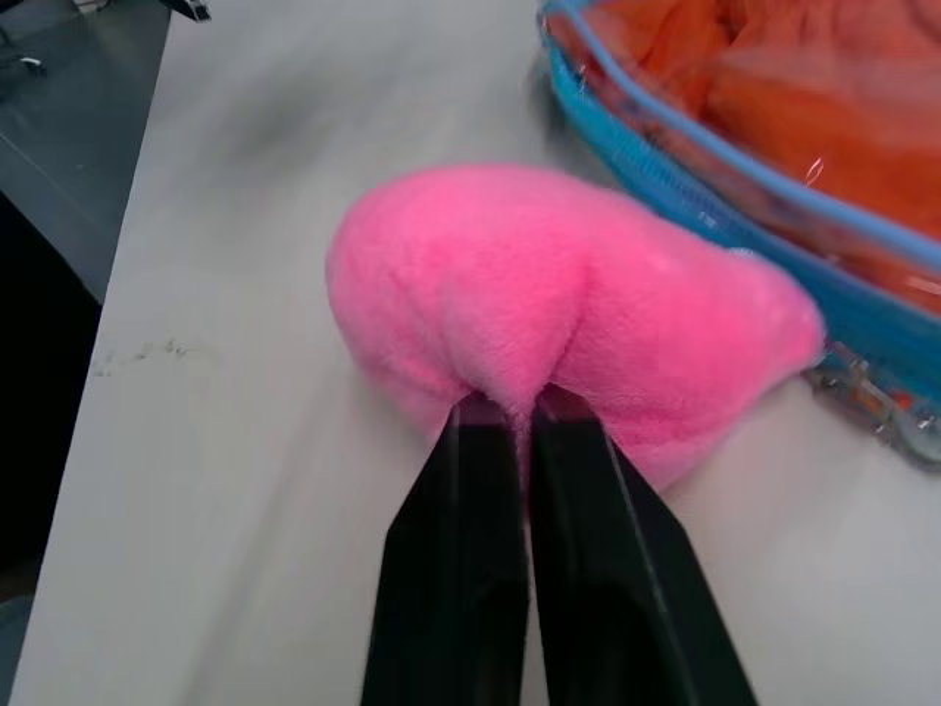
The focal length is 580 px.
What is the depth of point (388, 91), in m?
0.278
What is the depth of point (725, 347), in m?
0.102
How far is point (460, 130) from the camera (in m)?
0.234
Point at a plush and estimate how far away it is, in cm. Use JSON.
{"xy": [497, 280], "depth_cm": 9.0}
